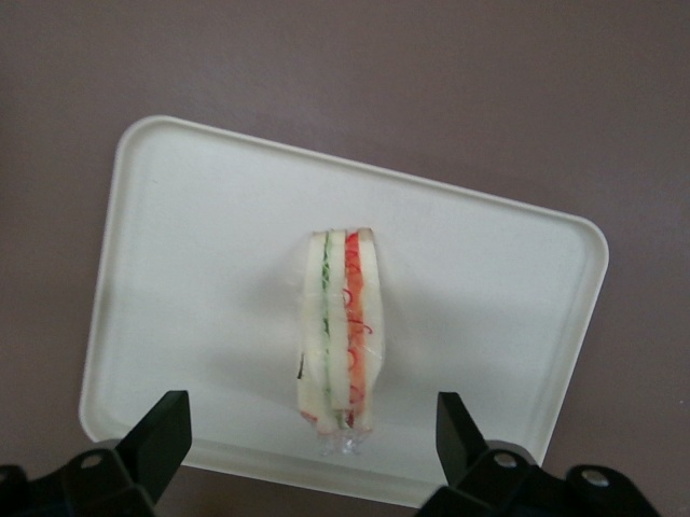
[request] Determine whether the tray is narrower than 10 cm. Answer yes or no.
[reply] No.
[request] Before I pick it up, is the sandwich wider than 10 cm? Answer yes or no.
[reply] No.
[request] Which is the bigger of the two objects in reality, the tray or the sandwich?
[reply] tray
